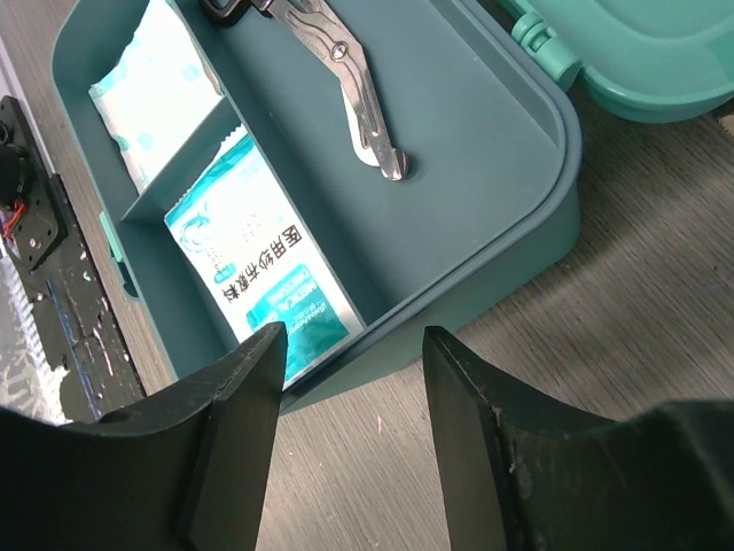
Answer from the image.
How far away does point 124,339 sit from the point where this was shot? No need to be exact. About 38 cm from the camera.
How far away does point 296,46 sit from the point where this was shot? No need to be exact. About 18 cm from the camera.
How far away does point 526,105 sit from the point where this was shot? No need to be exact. About 13 cm from the camera.
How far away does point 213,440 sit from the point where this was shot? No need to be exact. About 8 cm from the camera.
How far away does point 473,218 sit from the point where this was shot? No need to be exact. About 14 cm from the camera.
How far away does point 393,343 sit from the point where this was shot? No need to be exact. About 14 cm from the camera.
